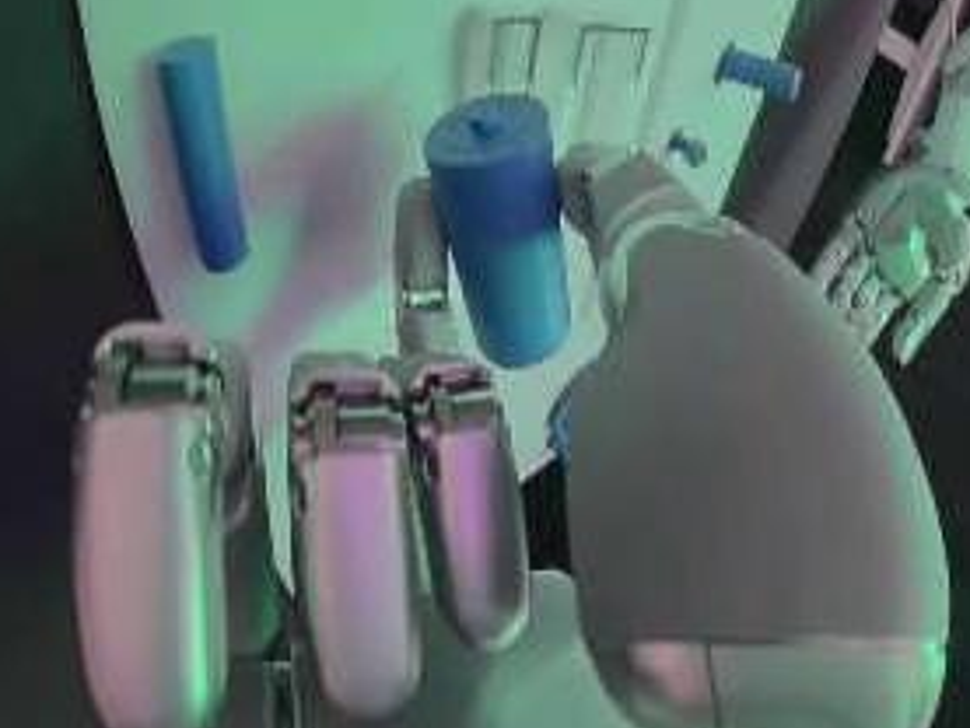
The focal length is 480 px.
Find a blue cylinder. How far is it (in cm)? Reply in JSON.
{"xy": [190, 78], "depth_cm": 8.3}
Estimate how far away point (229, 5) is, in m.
0.09
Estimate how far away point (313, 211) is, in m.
0.13
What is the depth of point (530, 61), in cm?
15.9
